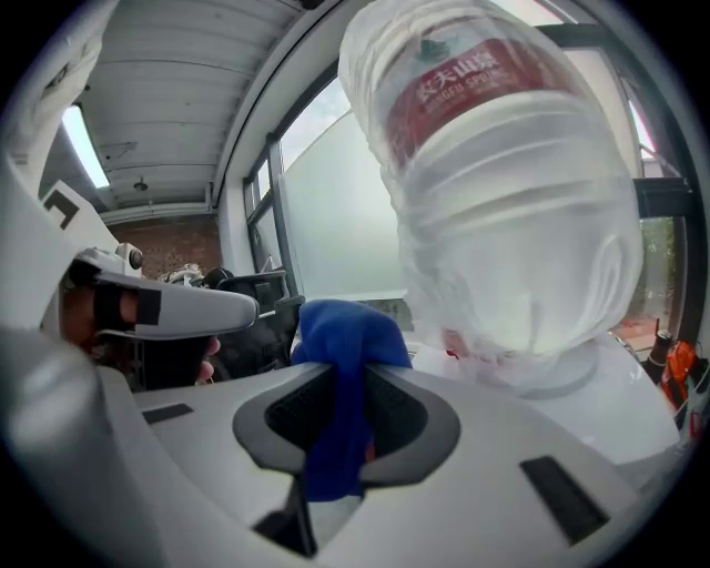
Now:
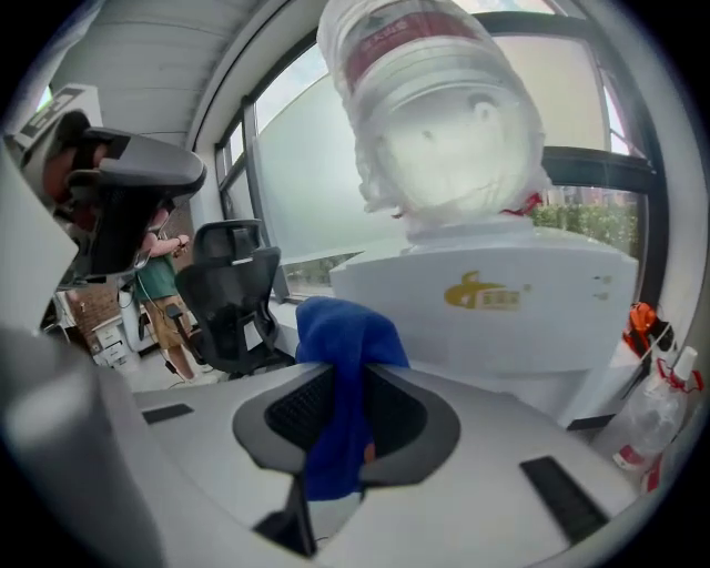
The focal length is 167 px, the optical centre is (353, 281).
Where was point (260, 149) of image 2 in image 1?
[286, 187]
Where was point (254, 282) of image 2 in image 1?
[278, 329]
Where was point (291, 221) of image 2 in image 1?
[316, 261]
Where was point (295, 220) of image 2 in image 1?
[321, 260]
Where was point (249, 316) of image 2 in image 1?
[271, 363]
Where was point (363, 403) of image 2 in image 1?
on the gripper
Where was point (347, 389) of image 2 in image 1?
on the gripper
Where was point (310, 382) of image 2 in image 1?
on the gripper
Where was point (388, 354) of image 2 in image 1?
on the gripper
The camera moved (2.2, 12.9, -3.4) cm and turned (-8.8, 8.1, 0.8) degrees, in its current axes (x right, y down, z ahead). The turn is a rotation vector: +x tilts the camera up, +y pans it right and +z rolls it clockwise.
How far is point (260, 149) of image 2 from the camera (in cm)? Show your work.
In image 1: (286, 187)
Lens distortion: too large to triangulate
Depth ≈ 117.8 cm
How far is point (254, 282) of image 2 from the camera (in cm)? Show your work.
In image 1: (278, 329)
Lens distortion: too large to triangulate
Depth ≈ 76.4 cm
